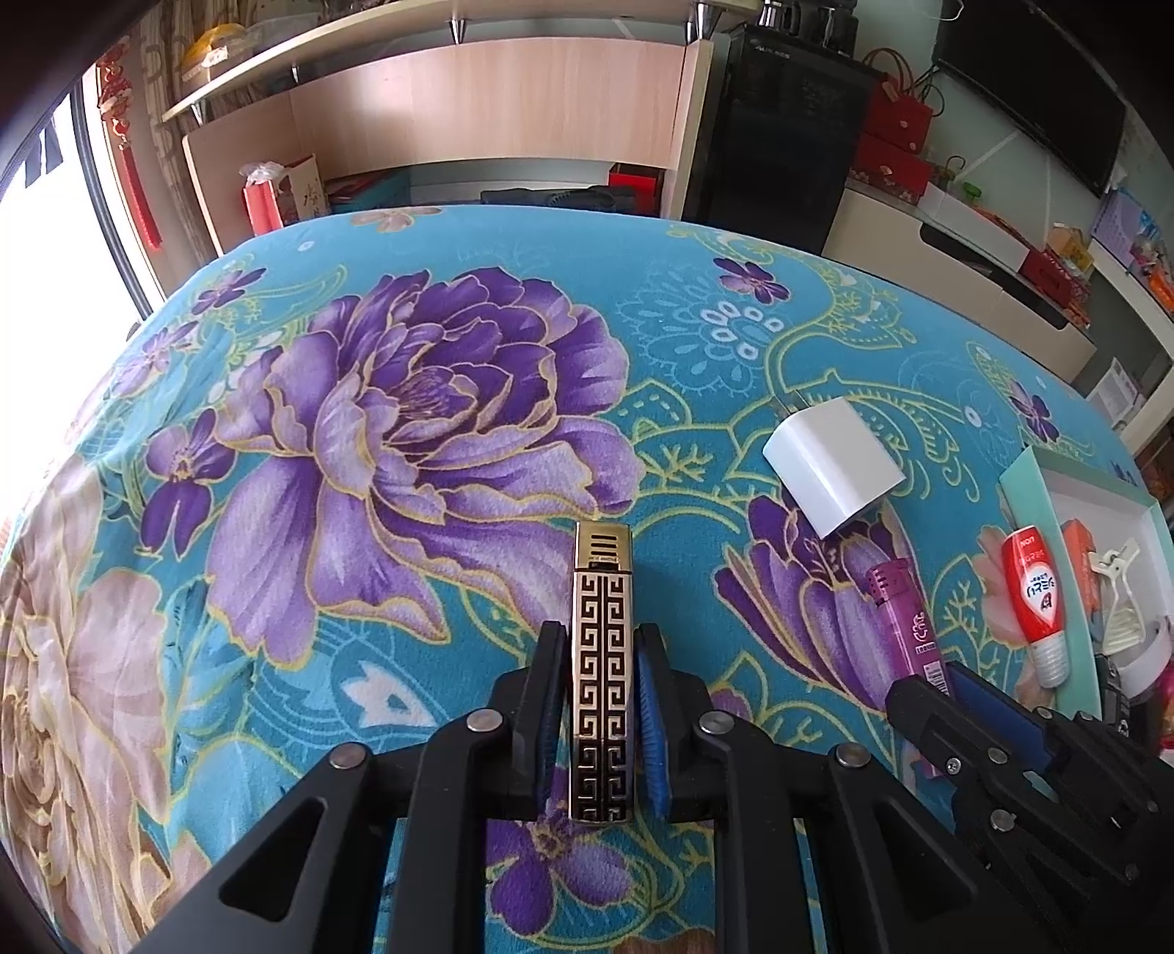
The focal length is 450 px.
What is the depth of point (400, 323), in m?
0.19
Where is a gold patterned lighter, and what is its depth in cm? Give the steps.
Position in the image: (601, 610)
Endpoints: (571, 671), (632, 672)
Size in the image = √((632 − 571)² + (672 − 671)²) = 61 px
Physical size ≈ 1.5 cm
Depth = focal length × physical size ÷ size in the image = 450 × 1.5 ÷ 61 = 11.1 cm
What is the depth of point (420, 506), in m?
0.14
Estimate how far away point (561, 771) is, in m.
0.10
